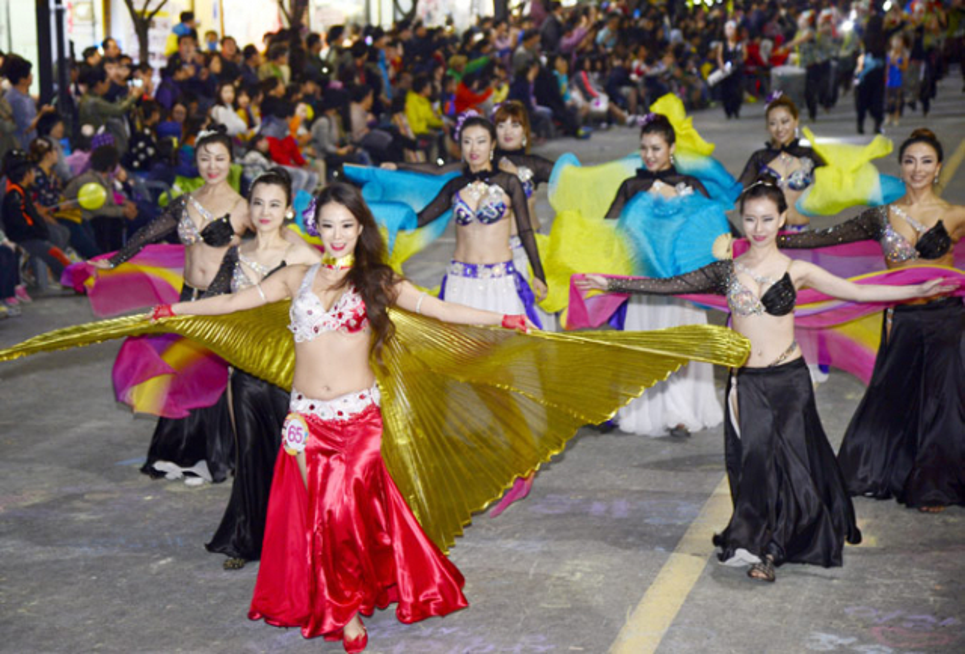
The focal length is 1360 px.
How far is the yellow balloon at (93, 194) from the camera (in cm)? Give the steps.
Endpoints: (76, 196), (107, 196)
True span ≈ 30.6 cm
Apparent span = 107 − 76 = 31 px
Depth = focal length × true span ÷ apparent span = 1360 × 30.6 ÷ 31 = 1342.5 cm
